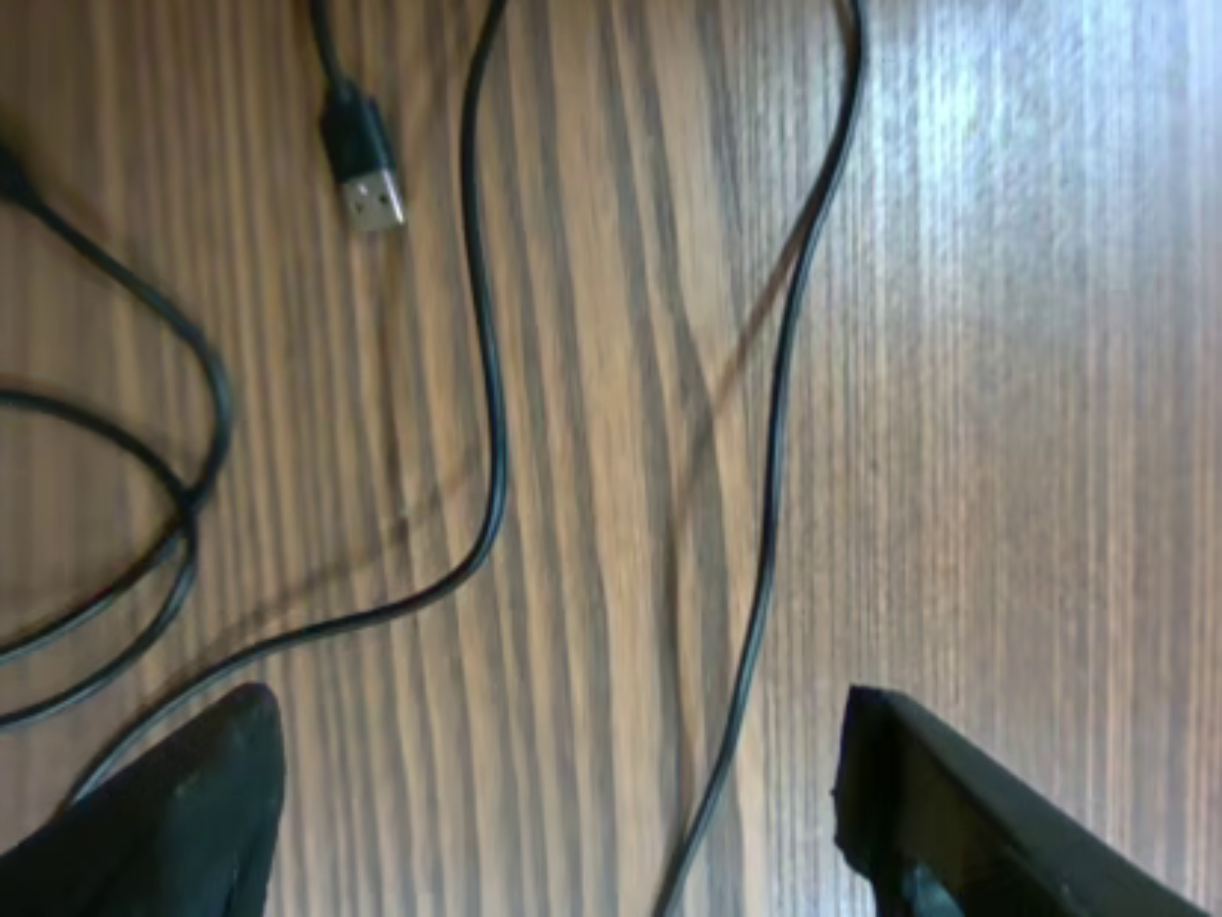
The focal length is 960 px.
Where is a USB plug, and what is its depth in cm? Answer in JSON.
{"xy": [359, 149], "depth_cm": 22.0}
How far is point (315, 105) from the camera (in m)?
0.225
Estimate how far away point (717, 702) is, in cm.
23.8
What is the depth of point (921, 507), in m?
0.244
